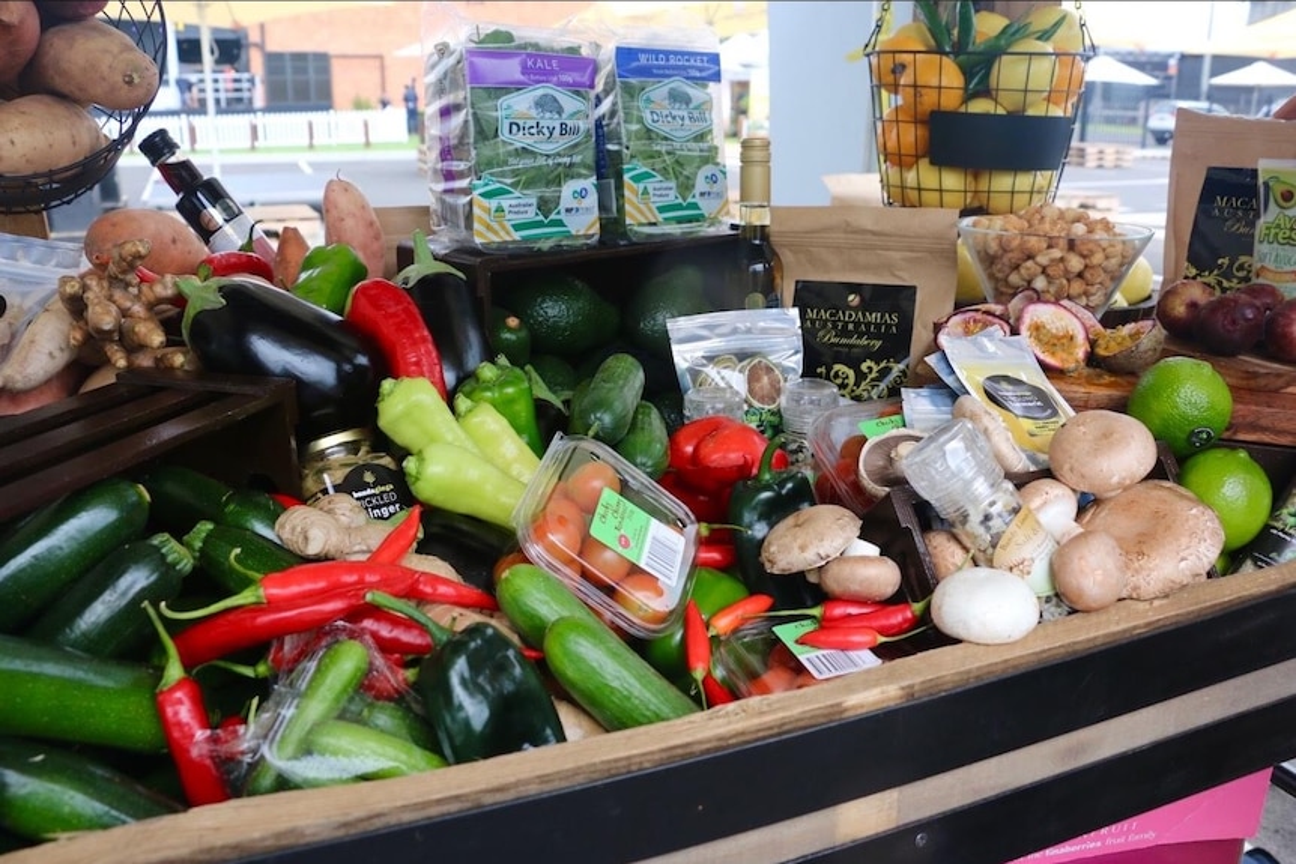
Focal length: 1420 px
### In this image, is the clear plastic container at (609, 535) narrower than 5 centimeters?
no

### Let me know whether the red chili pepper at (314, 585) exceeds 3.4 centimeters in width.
no

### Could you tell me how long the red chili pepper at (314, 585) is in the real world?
16.5 centimeters

